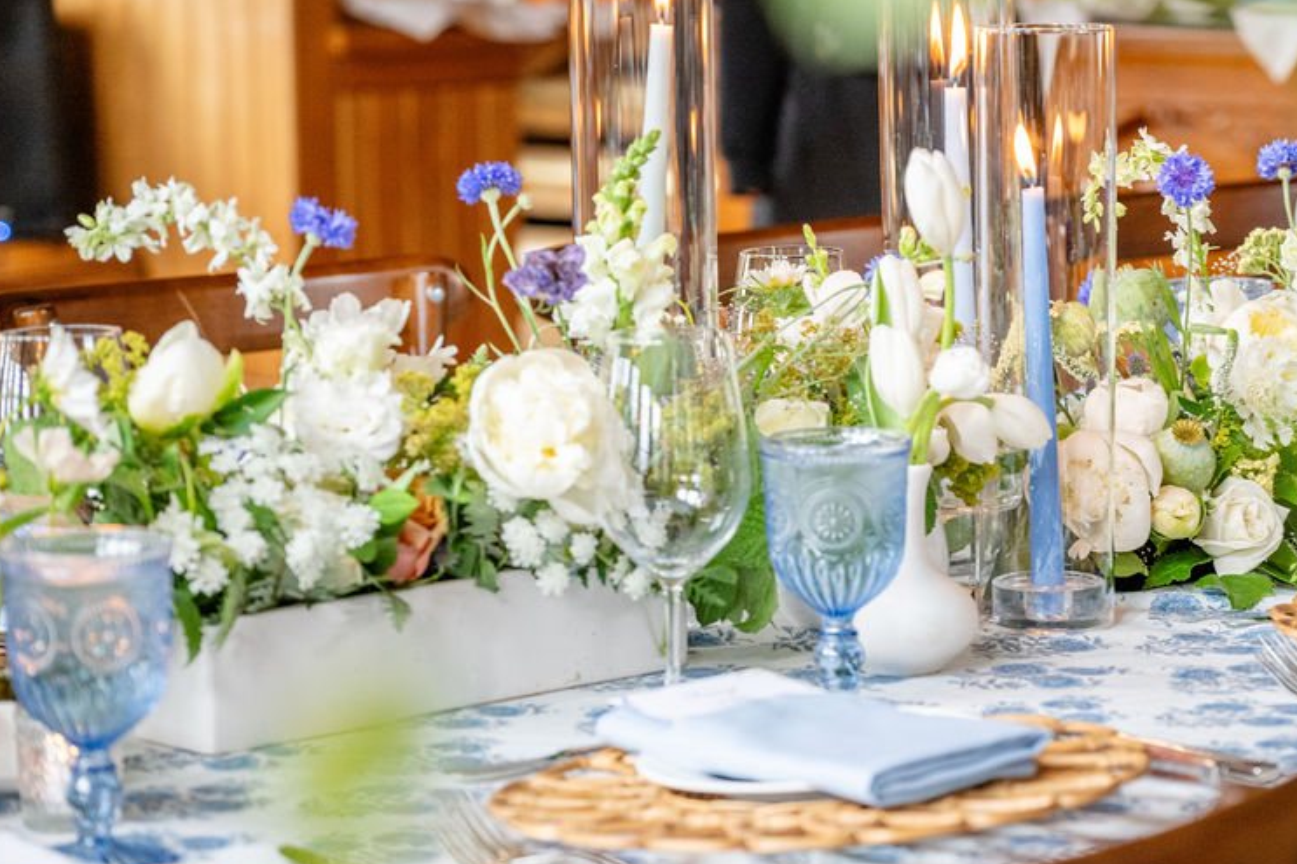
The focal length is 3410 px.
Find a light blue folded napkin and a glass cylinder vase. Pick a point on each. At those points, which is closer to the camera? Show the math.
Light blue folded napkin: pixel (828, 744), depth ≈ 181.3 cm
Glass cylinder vase: pixel (1049, 308), depth ≈ 225.1 cm
Depths: 181.3 < 225.1
Closer to the camera: light blue folded napkin
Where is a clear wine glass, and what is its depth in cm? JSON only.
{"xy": [676, 463], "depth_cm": 195.8}
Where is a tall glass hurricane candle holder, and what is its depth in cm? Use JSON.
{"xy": [945, 124], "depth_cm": 242.2}
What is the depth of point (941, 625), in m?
2.069
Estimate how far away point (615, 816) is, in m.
1.782
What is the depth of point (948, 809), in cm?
178.4
